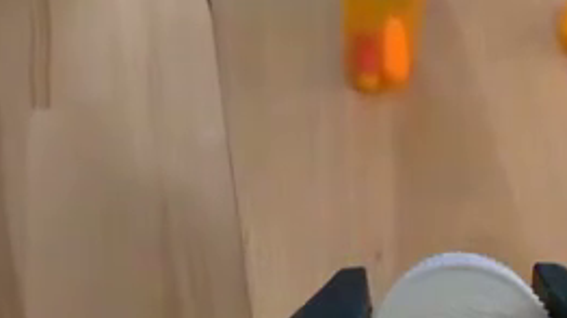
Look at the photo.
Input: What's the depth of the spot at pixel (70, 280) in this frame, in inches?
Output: Roughly 14.0 inches
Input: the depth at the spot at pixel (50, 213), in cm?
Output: Roughly 37.3 centimetres
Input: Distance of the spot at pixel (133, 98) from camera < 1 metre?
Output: Yes
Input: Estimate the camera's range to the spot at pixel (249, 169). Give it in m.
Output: Roughly 0.211 metres
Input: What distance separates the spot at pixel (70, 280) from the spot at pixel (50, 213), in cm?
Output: Roughly 3.8 centimetres
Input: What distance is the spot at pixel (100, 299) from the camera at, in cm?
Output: Roughly 35.1 centimetres
